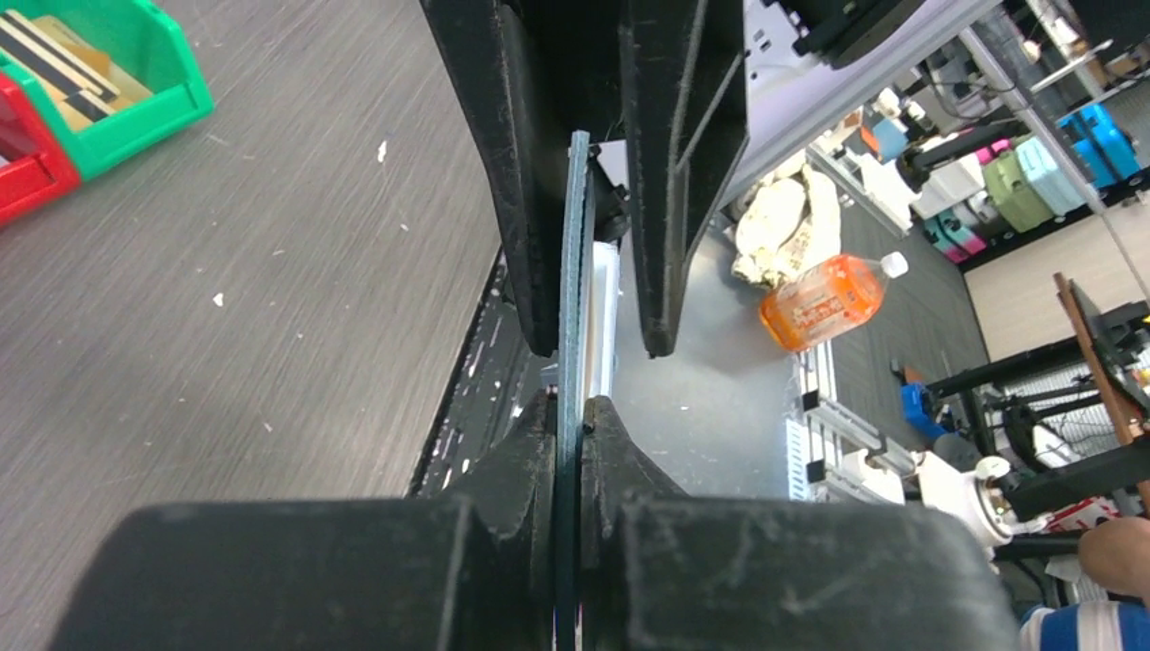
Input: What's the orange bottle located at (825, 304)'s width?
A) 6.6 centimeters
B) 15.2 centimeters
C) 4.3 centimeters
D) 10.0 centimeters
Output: D
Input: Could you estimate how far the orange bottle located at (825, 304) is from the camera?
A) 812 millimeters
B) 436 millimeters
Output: A
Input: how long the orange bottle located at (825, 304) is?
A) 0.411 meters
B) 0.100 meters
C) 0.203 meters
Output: C
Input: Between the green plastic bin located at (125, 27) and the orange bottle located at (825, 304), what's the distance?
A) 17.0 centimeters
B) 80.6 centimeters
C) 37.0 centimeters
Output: B
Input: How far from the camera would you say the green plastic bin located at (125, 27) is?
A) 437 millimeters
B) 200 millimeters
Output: A
